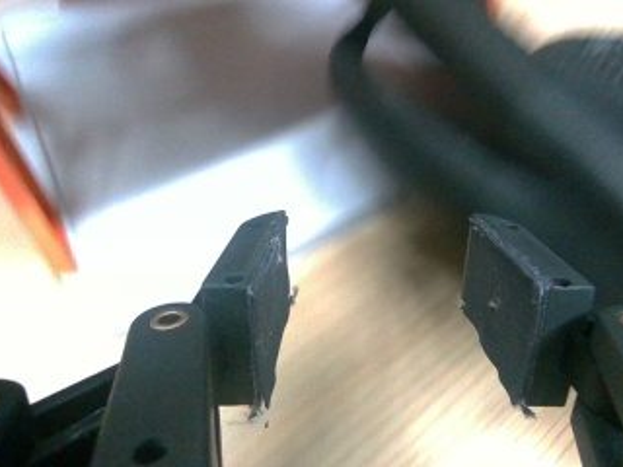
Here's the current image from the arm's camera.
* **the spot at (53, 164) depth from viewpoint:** 0.198 meters.
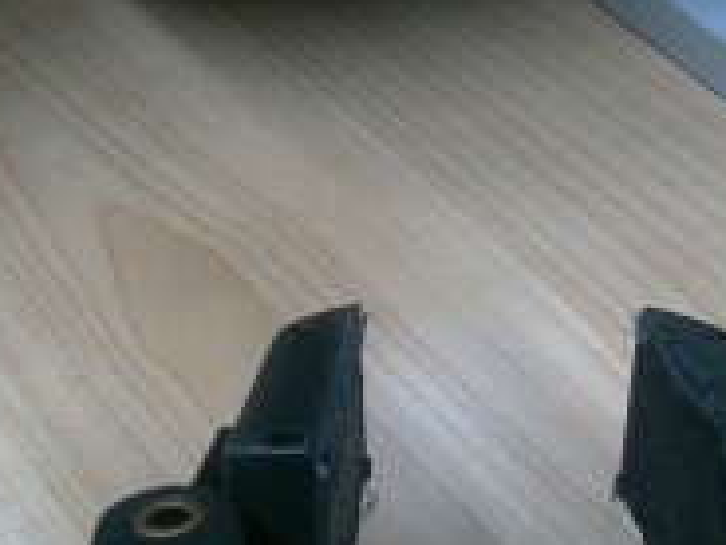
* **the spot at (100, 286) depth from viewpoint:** 0.158 meters.
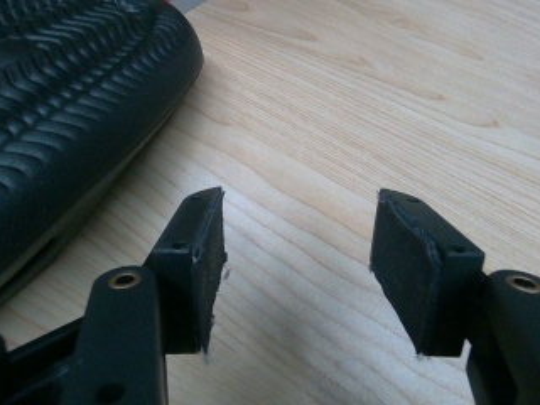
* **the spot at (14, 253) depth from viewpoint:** 0.095 meters.
